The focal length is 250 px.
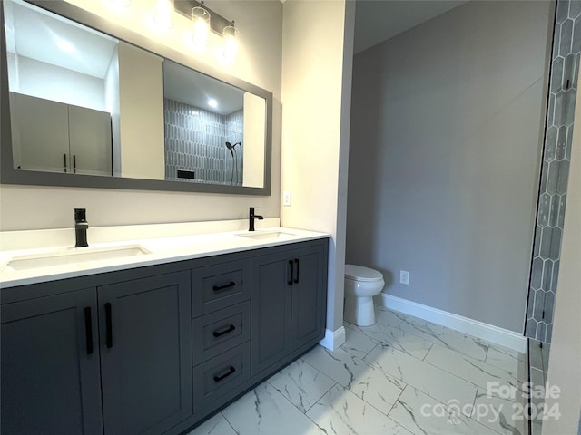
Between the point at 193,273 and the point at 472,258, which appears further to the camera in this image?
the point at 472,258

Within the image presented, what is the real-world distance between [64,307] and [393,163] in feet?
7.90

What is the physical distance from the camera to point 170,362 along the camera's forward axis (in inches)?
38.0

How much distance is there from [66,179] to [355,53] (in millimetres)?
2676

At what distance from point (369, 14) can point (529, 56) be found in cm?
118

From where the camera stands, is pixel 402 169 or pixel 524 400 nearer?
pixel 524 400

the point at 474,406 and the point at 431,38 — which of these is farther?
the point at 431,38

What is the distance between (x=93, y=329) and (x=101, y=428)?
0.35 metres

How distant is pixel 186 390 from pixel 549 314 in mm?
2195

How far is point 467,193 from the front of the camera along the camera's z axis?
193cm

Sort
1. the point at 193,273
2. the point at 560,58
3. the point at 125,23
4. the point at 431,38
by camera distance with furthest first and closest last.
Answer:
the point at 431,38, the point at 560,58, the point at 125,23, the point at 193,273

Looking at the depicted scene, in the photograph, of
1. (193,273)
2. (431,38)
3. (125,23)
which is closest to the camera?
(193,273)

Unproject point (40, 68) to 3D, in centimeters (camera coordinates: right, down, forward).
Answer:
(-108, -64, 106)

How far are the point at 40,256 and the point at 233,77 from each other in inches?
56.8

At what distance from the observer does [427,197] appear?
83.9 inches

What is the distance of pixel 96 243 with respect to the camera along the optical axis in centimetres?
118

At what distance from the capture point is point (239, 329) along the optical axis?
47.5 inches

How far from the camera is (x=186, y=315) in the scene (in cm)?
100

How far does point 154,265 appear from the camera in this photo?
0.91 m

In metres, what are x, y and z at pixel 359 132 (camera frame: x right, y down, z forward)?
(0.72, -0.87, 2.54)

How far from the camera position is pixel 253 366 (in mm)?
1292

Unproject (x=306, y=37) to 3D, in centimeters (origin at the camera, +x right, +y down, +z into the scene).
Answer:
(12, -131, 179)

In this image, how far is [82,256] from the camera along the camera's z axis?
1.06 m
